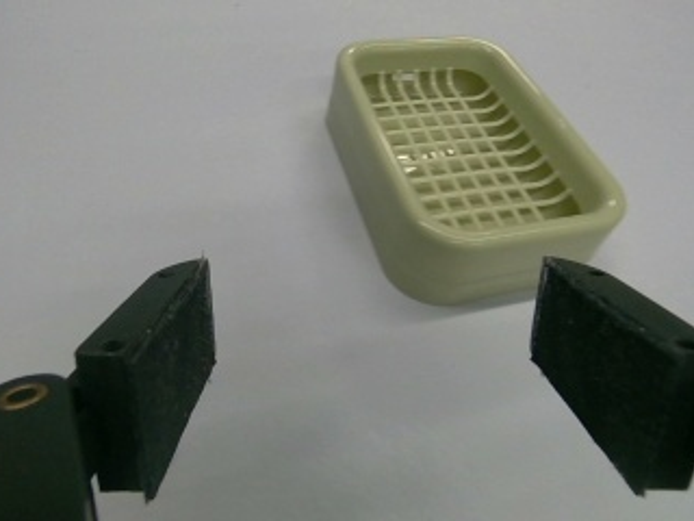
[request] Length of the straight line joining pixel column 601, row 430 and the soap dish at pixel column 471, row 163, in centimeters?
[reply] 13.5cm or so.
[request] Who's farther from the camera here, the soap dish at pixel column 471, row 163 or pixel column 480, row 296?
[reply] The soap dish at pixel column 471, row 163, by depth.
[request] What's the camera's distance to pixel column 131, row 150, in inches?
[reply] Roughly 7.8in from the viewpoint.
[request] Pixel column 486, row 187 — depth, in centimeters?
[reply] Depth: 18.8cm.
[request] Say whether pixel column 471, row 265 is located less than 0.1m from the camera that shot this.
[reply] No
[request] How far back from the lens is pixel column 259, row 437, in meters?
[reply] 0.136m or so.
